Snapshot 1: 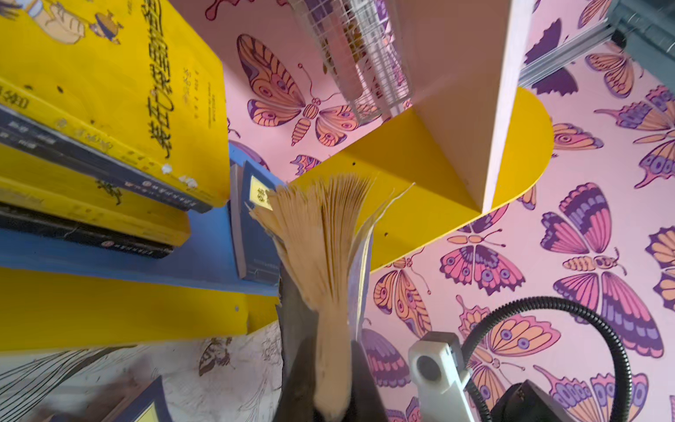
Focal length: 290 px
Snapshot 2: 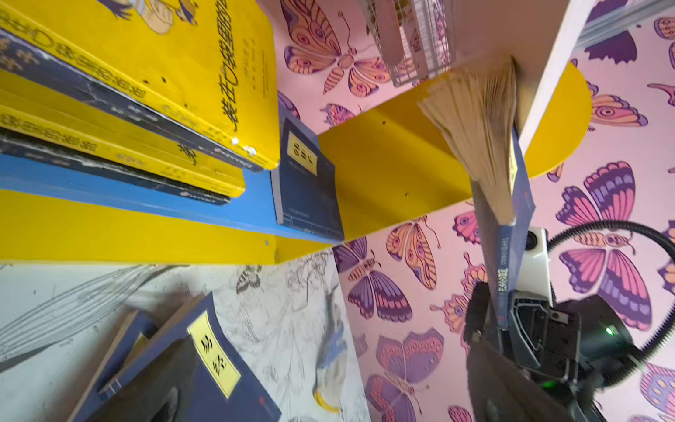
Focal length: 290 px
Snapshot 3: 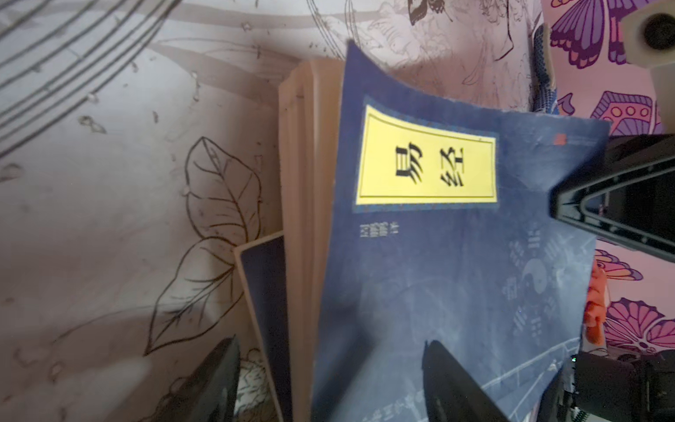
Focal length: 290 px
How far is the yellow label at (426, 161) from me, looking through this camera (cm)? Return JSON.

{"result_cm": 11.5}

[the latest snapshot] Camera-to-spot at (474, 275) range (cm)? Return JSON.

{"result_cm": 13.7}

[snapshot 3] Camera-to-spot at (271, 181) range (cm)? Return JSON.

{"result_cm": 12.0}

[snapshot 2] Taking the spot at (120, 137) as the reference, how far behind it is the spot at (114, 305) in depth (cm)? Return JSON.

{"result_cm": 13.4}

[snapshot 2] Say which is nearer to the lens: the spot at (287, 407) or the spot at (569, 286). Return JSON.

{"result": "spot at (287, 407)"}

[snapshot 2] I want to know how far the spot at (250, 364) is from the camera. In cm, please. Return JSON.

{"result_cm": 43.5}

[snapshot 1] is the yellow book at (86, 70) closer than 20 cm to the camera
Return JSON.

{"result": true}

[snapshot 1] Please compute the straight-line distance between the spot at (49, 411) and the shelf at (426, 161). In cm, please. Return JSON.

{"result_cm": 47.6}

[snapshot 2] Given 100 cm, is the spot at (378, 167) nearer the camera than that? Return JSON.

{"result": true}

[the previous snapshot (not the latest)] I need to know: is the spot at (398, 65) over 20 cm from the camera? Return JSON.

{"result": true}

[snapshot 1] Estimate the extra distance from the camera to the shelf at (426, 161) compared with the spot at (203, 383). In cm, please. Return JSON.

{"result_cm": 7.1}

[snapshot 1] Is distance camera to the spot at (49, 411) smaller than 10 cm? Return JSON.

{"result": false}

